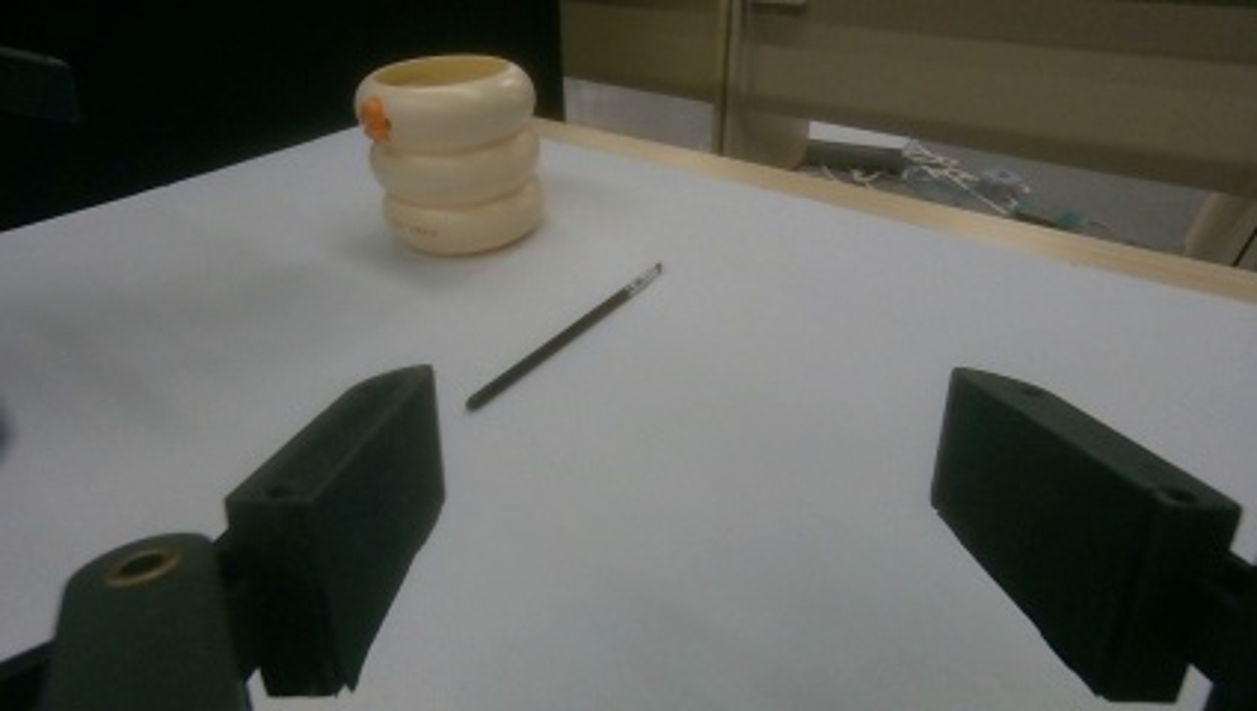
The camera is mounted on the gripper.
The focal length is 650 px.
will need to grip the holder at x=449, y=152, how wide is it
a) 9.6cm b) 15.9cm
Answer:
a) 9.6cm
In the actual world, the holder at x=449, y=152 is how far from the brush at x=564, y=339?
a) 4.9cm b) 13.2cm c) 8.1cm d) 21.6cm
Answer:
b) 13.2cm
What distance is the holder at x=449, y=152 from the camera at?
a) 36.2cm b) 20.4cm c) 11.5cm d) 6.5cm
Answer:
a) 36.2cm
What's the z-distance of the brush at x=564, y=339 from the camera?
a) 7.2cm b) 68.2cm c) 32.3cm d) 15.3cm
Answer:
c) 32.3cm
